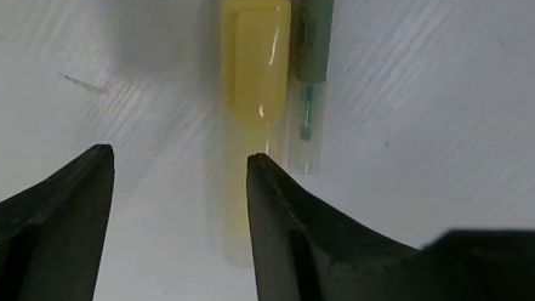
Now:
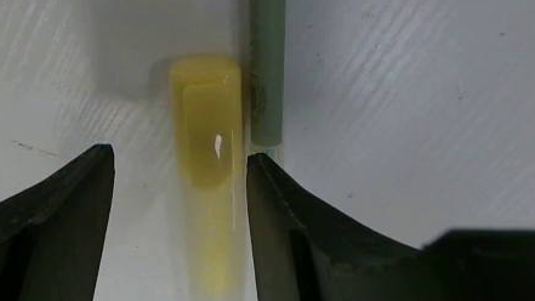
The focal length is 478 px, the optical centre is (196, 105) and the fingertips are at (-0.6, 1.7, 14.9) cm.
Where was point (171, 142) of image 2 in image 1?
[213, 81]
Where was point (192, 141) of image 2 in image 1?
[241, 67]
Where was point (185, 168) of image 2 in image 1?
[231, 95]
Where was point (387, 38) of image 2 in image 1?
out of view
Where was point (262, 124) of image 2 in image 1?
[309, 60]
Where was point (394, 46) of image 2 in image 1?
out of view
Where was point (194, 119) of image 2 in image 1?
[245, 45]
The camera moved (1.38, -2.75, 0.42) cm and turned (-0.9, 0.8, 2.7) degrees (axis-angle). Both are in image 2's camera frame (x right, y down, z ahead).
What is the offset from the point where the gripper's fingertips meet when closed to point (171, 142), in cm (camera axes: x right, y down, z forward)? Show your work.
Same point in image 1: (213, 81)
Lens distortion: small
Corrected for the turn = (213, 81) rotated by (0.9, -0.8, -2.7) degrees = (205, 73)
Disparity in y = 73 − 142 = -69 px
Pixels from centre = 73 − 105 = -32 px
Depth = (focal length × move down − pixels from centre × move ahead) ÷ disparity = (478 × (-2.75) − (-32) × 0.42) ÷ (-69) = (-1314.5 − (-13.44)) ÷ (-69) = -1301.06 ÷ (-69) = 18.9 cm
Right of the camera = (x − centre x) × depth ÷ focal length = (171 − 196) × 18.9 ÷ 478 = -1.0 cm
Down from the camera = (y − centre y) × depth ÷ focal length = (142 − 105) × 18.9 ÷ 478 = 1.5 cm
Offset = (right, down, depth) − fingertips = (-1.0, 1.5, 18.9) − (-0.6, 1.7, 14.9) = (-0.4, -0.2, 4.0) cm
Would closing now pinch that exact spot? no
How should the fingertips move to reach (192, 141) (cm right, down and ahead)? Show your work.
Same point in image 1: (241, 67)
Lens distortion: small
Corrected for the turn = (241, 67) rotated by (0.9, -0.8, -2.7) degrees = (232, 58)
Disparity in y = 58 − 141 = -83 px
Pixels from centre = 58 − 105 = -47 px
Depth = (focal length × move down − pixels from centre × move ahead) ÷ disparity = (478 × (-2.75) − (-47) × 0.42) ÷ (-83) = (-1314.5 − (-19.74)) ÷ (-83) = -1294.76 ÷ (-83) = 15.6 cm
Right of the camera = (x − centre x) × depth ÷ focal length = (192 − 196) × 15.6 ÷ 478 = -0.1 cm
Down from the camera = (y − centre y) × depth ÷ focal length = (141 − 105) × 15.6 ÷ 478 = 1.2 cm
Offset = (right, down, depth) − fingertips = (-0.1, 1.2, 15.6) − (-0.6, 1.7, 14.9) = (0.5, -0.5, 0.7) cm
Would closing now pinch that exact spot? maybe
